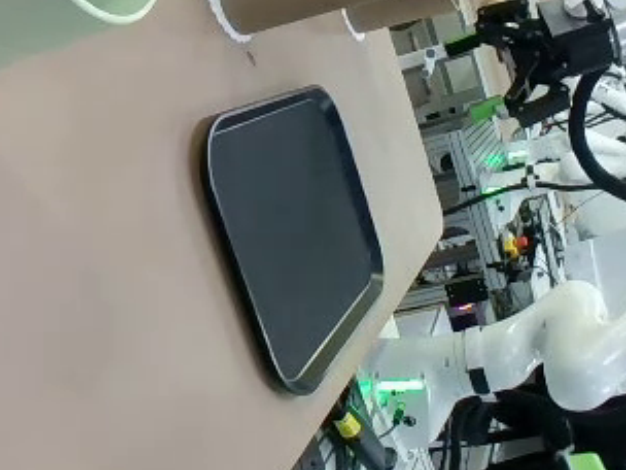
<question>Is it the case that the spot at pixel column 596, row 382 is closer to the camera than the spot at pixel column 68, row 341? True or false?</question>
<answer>False</answer>
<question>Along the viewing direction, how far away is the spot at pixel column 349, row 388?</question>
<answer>102.9 cm</answer>
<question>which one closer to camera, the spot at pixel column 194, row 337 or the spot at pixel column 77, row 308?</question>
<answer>The spot at pixel column 77, row 308</answer>
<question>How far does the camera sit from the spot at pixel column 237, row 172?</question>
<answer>66.2 cm</answer>
